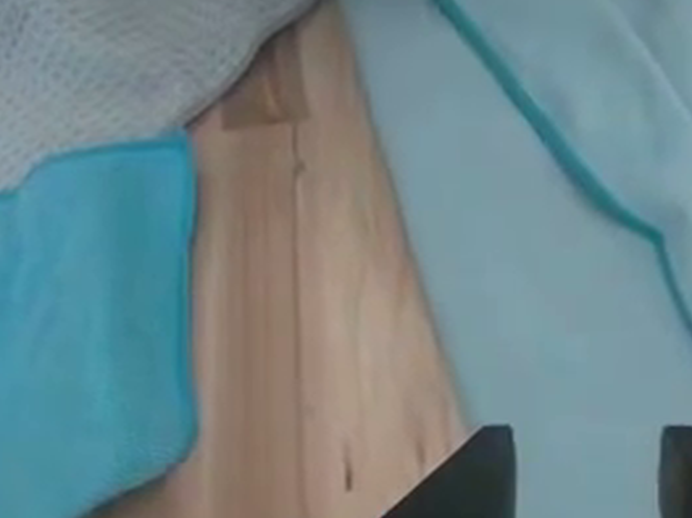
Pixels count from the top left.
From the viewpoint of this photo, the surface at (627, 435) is 28.2 cm away.
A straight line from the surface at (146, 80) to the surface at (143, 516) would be 19.3 cm long.
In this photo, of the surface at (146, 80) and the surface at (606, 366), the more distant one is the surface at (146, 80).
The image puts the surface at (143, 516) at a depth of 31.6 cm.
